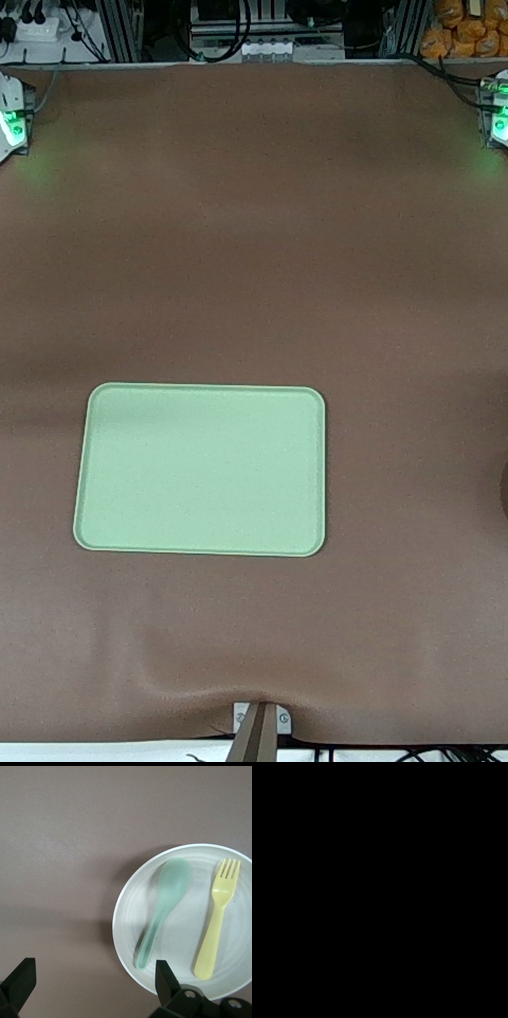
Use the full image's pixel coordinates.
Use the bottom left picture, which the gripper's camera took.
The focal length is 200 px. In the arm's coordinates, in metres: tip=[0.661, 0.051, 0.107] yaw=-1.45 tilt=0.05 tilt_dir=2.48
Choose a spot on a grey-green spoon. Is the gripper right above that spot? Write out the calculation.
Grey-green spoon: pixel (163, 909)
Where the gripper would land: (104, 930)
Offset right in the image ≈ 0.075 m
Offset up in the image ≈ 0.030 m
Image right, in the arm's axes = (cos(yaw), sin(yaw)) = (cos(-1.45), sin(-1.45)) = (0.121, -0.993)
Image up, in the arm's axes = (-sin(yaw), cos(yaw)) = (0.993, 0.121)
Move = offset right × image right + offset up × image up = 0.075 × (0.121, -0.993) + 0.030 × (0.993, 0.121) = (0.039, -0.071) m
Target = tip + move = (0.661, 0.051) + (0.039, -0.071) = (0.700, -0.020) m
Length of the move = √(0.039² + (-0.071)²) = 0.081 m
Lined up (within 0.02 m)? 0.081 ≥ 0.02, so no
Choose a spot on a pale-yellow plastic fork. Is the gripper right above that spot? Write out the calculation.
Pale-yellow plastic fork: pixel (218, 918)
Where the gripper would land: (104, 930)
Offset right in the image ≈ 0.145 m
Offset up in the image ≈ 0.017 m
Image right, in the arm's axes = (cos(yaw), sin(yaw)) = (cos(-1.45), sin(-1.45)) = (0.121, -0.993)
Image up, in the arm's axes = (-sin(yaw), cos(yaw)) = (0.993, 0.121)
Move = offset right × image right + offset up × image up = 0.145 × (0.121, -0.993) + 0.017 × (0.993, 0.121) = (0.034, -0.142) m
Target = tip + move = (0.661, 0.051) + (0.034, -0.142) = (0.695, -0.091) m
Length of the move = √(0.034² + (-0.142)²) = 0.146 m
Lined up (within 0.02 m)? 0.146 ≥ 0.02, so no
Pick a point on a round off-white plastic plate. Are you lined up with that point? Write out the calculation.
Round off-white plastic plate: pixel (194, 921)
Where the gripper would land: (104, 930)
Offset right in the image ≈ 0.119 m
Offset up in the image ≈ 0.011 m
Image right, in the arm's axes = (cos(yaw), sin(yaw)) = (cos(-1.45), sin(-1.45)) = (0.121, -0.993)
Image up, in the arm's axes = (-sin(yaw), cos(yaw)) = (0.993, 0.121)
Move = offset right × image right + offset up × image up = 0.119 × (0.121, -0.993) + 0.011 × (0.993, 0.121) = (0.025, -0.117) m
Target = tip + move = (0.661, 0.051) + (0.025, -0.117) = (0.686, -0.066) m
Length of the move = √(0.025² + (-0.117)²) = 0.120 m
Lined up (within 0.02 m)? 0.120 ≥ 0.02, so no
